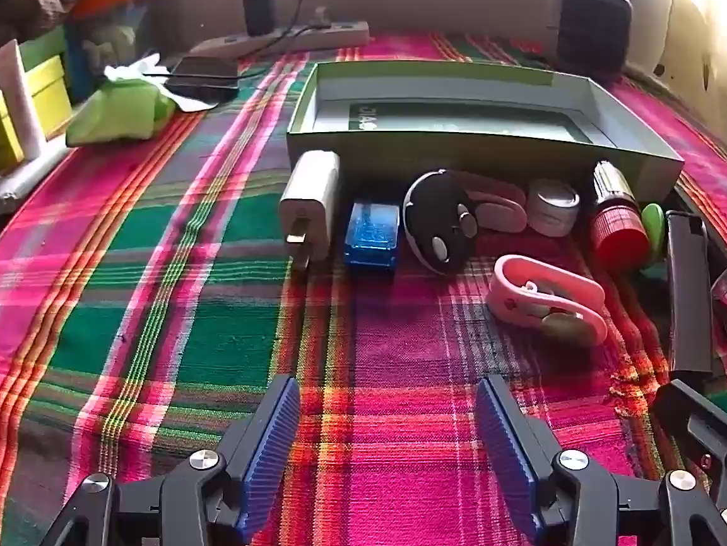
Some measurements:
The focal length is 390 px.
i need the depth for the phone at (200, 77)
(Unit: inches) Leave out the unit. 12
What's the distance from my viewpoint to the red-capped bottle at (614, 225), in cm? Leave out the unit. 15
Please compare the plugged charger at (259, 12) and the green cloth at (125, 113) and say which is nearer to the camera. green cloth
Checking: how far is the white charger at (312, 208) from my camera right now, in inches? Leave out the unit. 6
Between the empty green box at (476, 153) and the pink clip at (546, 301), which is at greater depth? empty green box
